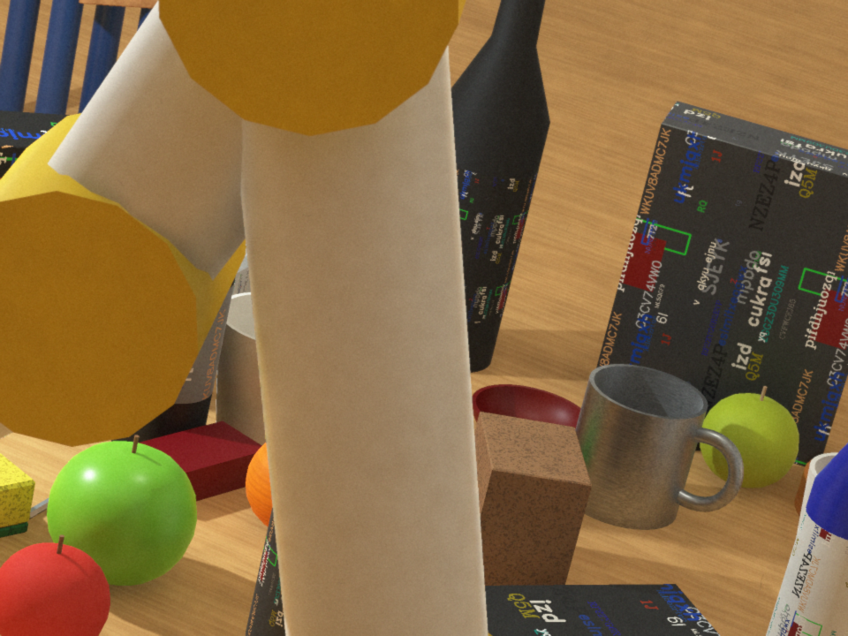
1. Which one's further back, the spot at pixel x=37, y=49 or the spot at pixel x=572, y=511?
spot at pixel x=37, y=49
2. Estimate the distance that separates the spot at pixel x=250, y=422 and the box near x=528, y=499. (in m)
0.2
3. What's the camera's distance to the spot at pixel x=332, y=268 (m)?
0.8
4. The mug near x=647, y=447 is how far from the camera (m)?
1.5
5. What distance separates the box near x=528, y=499 from the camera (m)?
1.4
6. Tell me the distance from the viewpoint to the spot at pixel x=105, y=538. (in m)
1.3
7. Looking at this photo, what's the depth of the spot at pixel x=583, y=607 (m)?
1.4
